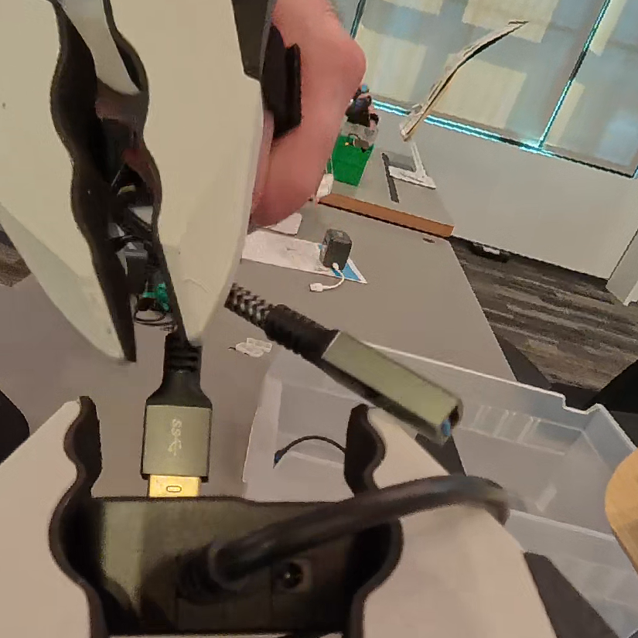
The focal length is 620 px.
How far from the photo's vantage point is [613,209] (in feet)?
17.520

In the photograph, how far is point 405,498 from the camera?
90 mm

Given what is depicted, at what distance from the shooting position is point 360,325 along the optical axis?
1.087 m

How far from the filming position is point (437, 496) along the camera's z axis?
0.092 meters

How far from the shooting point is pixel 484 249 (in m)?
5.307
